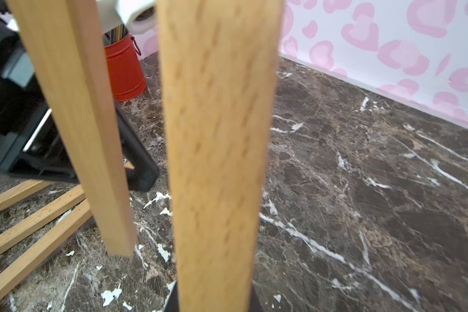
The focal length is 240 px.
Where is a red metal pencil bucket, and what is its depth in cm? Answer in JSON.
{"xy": [125, 73], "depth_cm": 47.8}
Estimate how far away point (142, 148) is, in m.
0.152
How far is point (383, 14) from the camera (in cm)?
39.6
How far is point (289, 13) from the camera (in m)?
0.523
